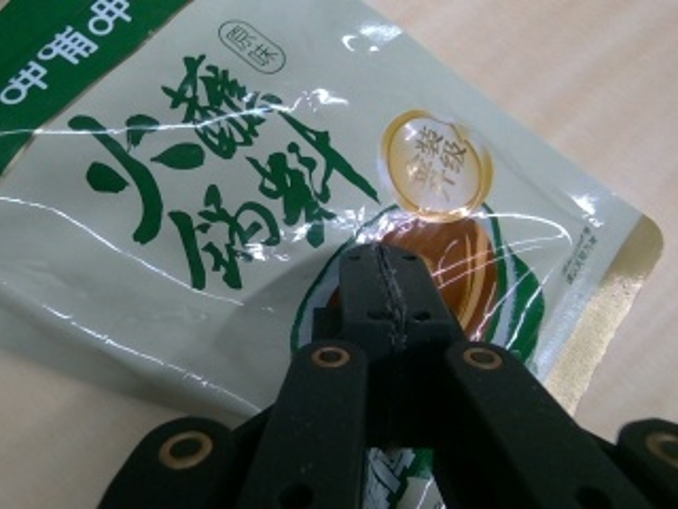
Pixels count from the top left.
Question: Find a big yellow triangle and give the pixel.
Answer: not in the image

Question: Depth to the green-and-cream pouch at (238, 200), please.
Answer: roughly 0.095 metres

